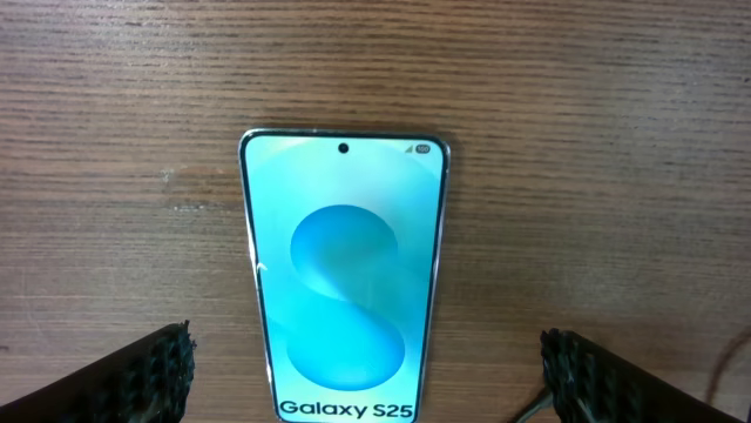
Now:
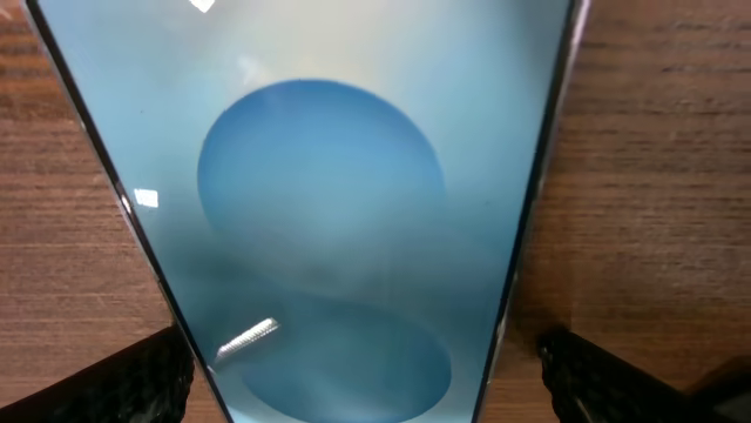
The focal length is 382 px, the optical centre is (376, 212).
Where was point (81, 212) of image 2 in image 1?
[220, 253]
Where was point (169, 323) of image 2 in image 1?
[247, 319]
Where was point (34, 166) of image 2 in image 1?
[206, 230]
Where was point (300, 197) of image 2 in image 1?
[334, 250]
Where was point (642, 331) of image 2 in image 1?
[512, 331]
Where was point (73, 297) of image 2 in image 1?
[198, 301]
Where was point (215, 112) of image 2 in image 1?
[302, 213]
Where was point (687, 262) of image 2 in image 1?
[525, 290]
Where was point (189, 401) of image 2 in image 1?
[244, 375]
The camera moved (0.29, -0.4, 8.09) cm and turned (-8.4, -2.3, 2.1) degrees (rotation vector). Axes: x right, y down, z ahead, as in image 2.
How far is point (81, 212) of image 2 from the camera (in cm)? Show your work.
Match in image 1: (220, 253)
Lens distortion: small
Without the rotation = (220, 253) rotated by (8.4, 2.3, -2.1) degrees = (239, 202)
Parallax in x = 239 - 81 = 158 px
Pixels from centre = 239 - 376 = -137 px
Depth = (focal length * move right - pixels from centre * move ahead) / parallax = (382 * 0.29 - (-137) * 8.09) / 158 = (110.78 - (-1108.33)) / 158 = 1219.11 / 158 = 7.7 cm
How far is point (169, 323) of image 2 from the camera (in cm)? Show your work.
Match in image 1: (247, 319)
Lens distortion: small
Without the rotation = (247, 319) rotated by (8.4, 2.3, -2.1) degrees = (270, 264)
Parallax in x = 270 - 169 = 101 px
Pixels from centre = 270 - 376 = -106 px
Depth = (focal length * move right - pixels from centre * move ahead) / parallax = (382 * 0.29 - (-106) * 8.09) / 101 = (110.78 - (-857.54)) / 101 = 968.32 / 101 = 9.6 cm
